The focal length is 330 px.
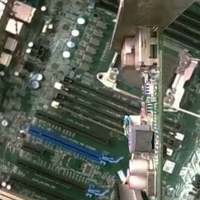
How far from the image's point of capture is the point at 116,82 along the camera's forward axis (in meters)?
0.379

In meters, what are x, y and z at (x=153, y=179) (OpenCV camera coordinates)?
(0.022, 0.032, 0.129)

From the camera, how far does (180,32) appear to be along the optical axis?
1.244 feet

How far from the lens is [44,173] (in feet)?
1.233

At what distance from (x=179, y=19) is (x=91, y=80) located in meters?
0.123

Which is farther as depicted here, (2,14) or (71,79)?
(71,79)

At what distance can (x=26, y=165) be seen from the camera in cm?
37.5

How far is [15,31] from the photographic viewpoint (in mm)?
355

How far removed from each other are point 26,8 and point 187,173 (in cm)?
25.8

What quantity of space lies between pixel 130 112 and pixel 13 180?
15.7 cm

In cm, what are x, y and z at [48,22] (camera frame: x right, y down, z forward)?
(-5.8, -8.8, 38.4)

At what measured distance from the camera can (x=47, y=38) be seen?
384 millimetres

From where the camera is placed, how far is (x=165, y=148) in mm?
372

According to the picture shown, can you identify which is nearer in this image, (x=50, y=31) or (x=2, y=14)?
(x=2, y=14)

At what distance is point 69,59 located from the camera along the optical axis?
38.1 centimetres

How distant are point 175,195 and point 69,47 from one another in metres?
0.214

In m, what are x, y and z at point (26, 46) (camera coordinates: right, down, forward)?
(-0.084, -0.060, 0.380)

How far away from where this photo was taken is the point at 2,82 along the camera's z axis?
15.10 inches

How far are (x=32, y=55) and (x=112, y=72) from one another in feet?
0.304

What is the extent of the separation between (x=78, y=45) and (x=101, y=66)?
0.114ft
